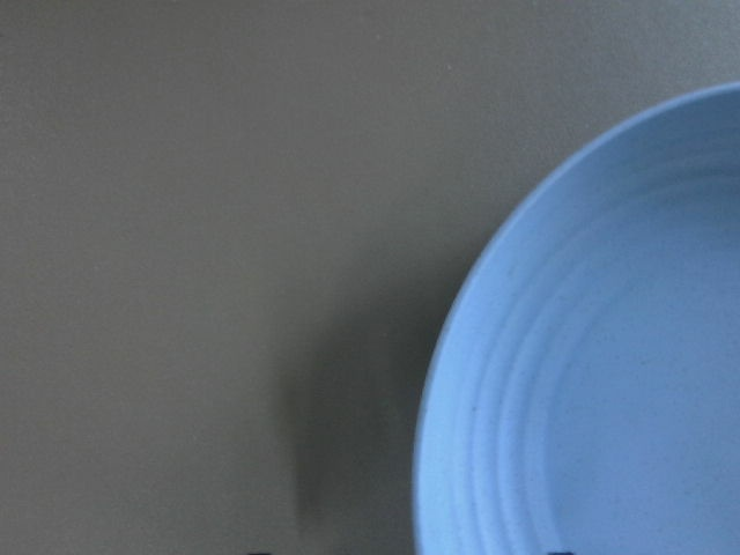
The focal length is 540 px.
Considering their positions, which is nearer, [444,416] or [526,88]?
[444,416]

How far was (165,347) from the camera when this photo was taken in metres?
0.17

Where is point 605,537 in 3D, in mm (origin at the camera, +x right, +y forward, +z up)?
(73, 168, -80)

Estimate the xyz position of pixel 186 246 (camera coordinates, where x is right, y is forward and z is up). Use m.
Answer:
(-0.058, 0.169, 0.011)

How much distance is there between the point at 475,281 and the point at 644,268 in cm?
6.4

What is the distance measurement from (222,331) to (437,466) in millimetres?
77

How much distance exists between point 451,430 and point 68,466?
11.6cm

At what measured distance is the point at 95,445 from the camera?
0.538ft

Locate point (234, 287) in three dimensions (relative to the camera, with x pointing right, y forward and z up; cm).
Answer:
(-4.3, 16.9, -0.2)

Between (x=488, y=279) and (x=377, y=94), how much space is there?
72mm

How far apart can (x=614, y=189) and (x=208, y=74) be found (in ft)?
0.43

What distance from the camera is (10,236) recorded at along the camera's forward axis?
16.6 cm

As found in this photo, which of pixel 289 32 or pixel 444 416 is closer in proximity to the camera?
pixel 444 416

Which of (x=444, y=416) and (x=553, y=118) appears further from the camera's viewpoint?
(x=553, y=118)

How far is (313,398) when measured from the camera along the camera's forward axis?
0.17 meters

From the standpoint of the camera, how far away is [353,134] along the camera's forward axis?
174 millimetres

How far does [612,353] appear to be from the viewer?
0.17 meters

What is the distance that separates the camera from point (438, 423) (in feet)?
0.50

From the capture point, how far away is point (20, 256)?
0.17 meters

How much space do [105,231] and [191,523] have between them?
94 millimetres

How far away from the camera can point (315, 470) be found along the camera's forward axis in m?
0.17
